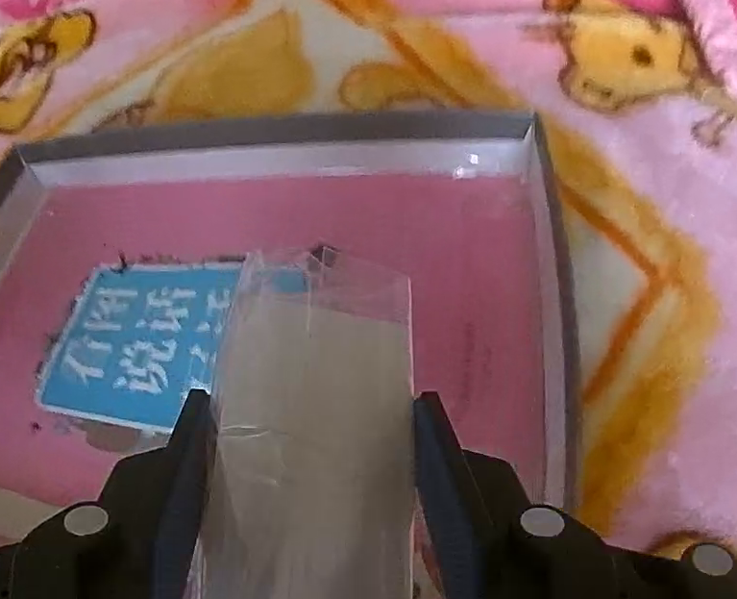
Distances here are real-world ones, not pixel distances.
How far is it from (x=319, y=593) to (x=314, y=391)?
0.130 ft

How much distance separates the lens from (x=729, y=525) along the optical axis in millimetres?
170

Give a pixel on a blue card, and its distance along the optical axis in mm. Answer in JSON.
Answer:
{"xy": [146, 362], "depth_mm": 243}

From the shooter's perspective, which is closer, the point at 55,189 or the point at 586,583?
the point at 586,583

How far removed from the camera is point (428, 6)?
369 millimetres

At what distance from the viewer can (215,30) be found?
0.420 metres

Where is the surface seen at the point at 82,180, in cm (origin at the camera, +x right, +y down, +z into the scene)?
(-17.4, -7.2, 32.4)

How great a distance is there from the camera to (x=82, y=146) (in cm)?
30.7

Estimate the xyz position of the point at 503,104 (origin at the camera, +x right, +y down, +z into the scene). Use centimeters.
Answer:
(7.9, -10.9, 31.7)

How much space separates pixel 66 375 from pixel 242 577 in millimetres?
188

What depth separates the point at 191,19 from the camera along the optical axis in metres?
0.438

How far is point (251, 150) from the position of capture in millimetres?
295

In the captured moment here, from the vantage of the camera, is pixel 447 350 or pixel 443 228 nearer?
pixel 447 350

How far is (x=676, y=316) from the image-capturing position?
0.221 meters

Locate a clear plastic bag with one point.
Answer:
(314, 478)

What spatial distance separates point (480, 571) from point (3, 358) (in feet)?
0.893

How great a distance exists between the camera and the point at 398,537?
0.350ft

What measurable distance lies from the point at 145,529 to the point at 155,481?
0.012 meters

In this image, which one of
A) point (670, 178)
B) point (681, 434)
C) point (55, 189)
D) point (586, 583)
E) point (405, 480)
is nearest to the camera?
point (586, 583)
